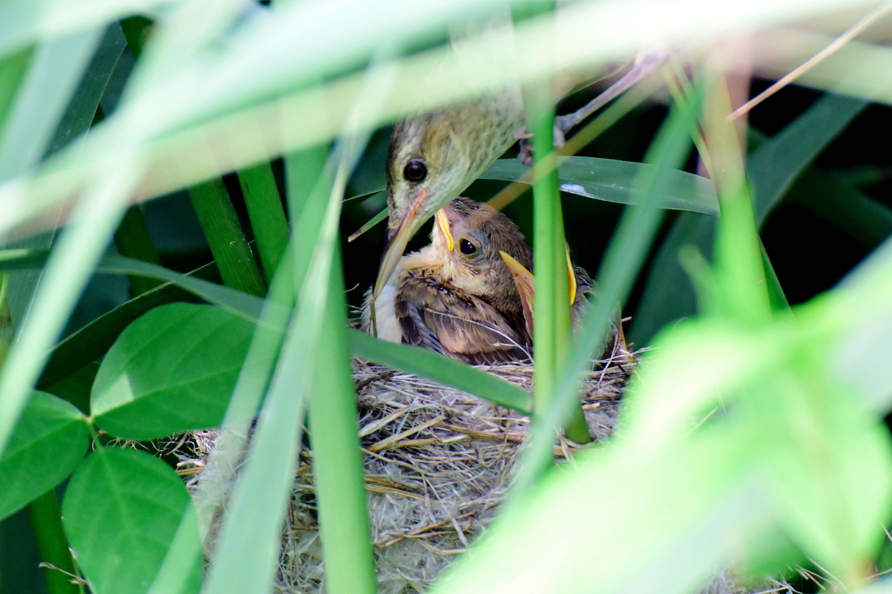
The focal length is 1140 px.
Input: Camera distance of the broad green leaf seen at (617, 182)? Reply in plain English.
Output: It's about 23.8 centimeters away.
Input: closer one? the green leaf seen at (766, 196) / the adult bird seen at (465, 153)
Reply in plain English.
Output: Should be the adult bird.
